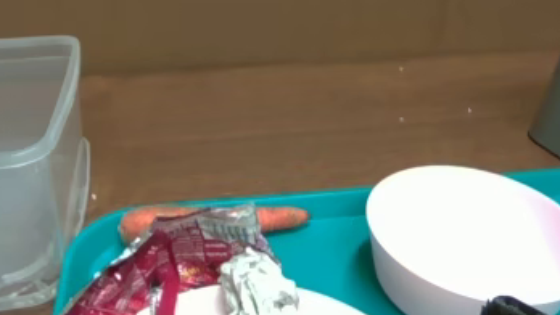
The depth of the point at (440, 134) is 0.493 m.
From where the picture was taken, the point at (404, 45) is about 0.644 m away.
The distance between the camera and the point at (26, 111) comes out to 0.412 m.
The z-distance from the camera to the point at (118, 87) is 0.556 m.
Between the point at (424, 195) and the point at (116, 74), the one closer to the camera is the point at (424, 195).
